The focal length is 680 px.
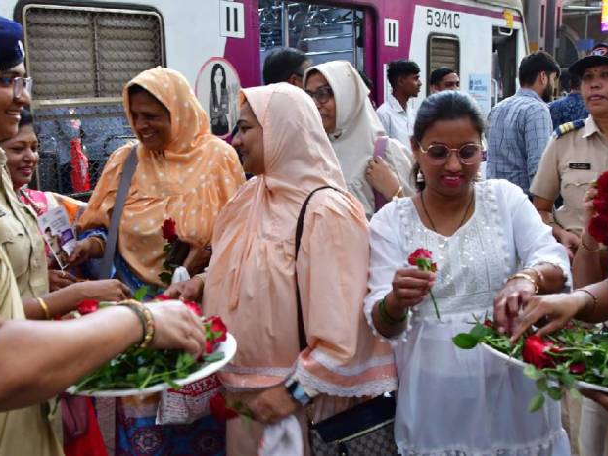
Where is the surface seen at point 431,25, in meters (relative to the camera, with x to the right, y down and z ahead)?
(1.39, -2.21, 7.34)

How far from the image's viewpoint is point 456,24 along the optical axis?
7.88m

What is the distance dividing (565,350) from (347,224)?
2.65ft

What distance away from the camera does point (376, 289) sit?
219cm

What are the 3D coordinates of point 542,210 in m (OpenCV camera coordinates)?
(1.37, -0.10, 3.84)

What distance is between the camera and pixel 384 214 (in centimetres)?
234

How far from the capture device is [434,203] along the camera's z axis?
2.31 metres

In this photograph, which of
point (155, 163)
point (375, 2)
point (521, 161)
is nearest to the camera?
point (155, 163)

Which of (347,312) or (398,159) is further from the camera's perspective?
(398,159)

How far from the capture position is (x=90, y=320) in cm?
128

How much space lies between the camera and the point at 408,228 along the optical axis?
2.27 m

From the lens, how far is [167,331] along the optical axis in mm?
1445

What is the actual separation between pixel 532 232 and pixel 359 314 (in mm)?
638

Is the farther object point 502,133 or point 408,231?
point 502,133

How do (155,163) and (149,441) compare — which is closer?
(149,441)

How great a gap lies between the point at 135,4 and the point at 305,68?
125 cm

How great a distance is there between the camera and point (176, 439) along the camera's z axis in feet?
9.23

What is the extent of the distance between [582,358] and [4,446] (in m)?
1.43

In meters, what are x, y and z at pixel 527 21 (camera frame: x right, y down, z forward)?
(4.34, -4.03, 13.04)

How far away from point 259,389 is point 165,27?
3.02 m

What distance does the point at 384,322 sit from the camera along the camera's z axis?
6.89ft

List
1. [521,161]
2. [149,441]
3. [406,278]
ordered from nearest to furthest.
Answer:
[406,278] → [149,441] → [521,161]

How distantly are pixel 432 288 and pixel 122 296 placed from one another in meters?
1.08
